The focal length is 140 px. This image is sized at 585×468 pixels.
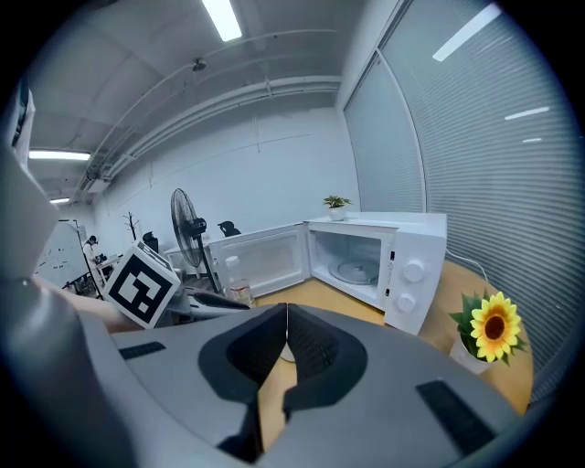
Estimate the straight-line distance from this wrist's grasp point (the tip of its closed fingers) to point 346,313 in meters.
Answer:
0.36

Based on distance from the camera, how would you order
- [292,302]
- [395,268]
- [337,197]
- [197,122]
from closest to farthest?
[395,268], [337,197], [292,302], [197,122]

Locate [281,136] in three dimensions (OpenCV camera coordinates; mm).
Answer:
(-152, -1536, 1883)

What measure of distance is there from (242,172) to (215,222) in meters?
0.93

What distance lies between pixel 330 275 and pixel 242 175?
2045mm

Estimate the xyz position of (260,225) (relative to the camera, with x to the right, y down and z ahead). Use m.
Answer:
(-0.462, -0.153, 2.102)

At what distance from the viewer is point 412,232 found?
0.21 m

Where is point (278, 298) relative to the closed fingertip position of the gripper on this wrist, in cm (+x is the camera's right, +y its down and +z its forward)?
(-4.0, 18.3, 38.3)

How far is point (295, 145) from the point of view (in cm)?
189.8

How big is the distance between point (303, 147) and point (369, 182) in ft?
3.67

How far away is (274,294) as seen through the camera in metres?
0.51

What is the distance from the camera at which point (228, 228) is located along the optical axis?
179.7 centimetres

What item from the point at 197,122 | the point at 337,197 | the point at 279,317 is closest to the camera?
the point at 279,317

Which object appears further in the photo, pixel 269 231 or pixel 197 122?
pixel 197 122

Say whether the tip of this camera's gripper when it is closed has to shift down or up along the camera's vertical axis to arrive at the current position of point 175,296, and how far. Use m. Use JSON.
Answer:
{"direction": "down", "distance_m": 0.019}

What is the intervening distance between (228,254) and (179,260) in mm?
2264

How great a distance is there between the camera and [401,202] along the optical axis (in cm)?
102.3

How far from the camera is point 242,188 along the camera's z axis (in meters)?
2.02

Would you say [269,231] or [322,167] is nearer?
[269,231]

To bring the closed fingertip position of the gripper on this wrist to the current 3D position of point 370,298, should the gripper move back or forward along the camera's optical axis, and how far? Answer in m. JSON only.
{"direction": "forward", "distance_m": 0.243}

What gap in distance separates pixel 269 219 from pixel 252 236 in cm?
166.0

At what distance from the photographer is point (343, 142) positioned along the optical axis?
1828 millimetres

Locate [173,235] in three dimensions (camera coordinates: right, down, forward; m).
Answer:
(-2.214, 0.002, 2.145)

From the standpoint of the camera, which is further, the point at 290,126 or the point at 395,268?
the point at 290,126

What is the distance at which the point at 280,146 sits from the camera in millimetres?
1909

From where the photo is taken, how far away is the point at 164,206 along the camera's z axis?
2.08 m

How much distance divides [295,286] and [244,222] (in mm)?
1766
